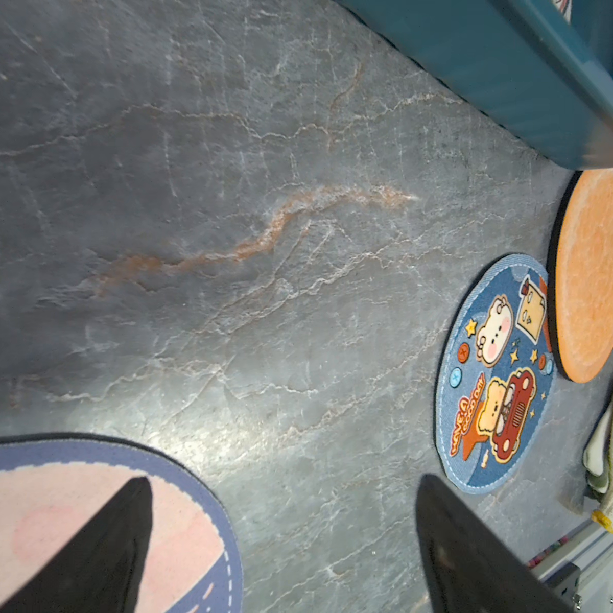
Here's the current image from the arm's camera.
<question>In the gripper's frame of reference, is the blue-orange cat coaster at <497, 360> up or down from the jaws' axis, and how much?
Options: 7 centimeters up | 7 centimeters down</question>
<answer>7 centimeters down</answer>
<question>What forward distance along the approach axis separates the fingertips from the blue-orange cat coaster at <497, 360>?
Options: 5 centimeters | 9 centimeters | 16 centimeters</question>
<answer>16 centimeters</answer>
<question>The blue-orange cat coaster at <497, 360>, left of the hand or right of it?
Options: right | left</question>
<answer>right</answer>
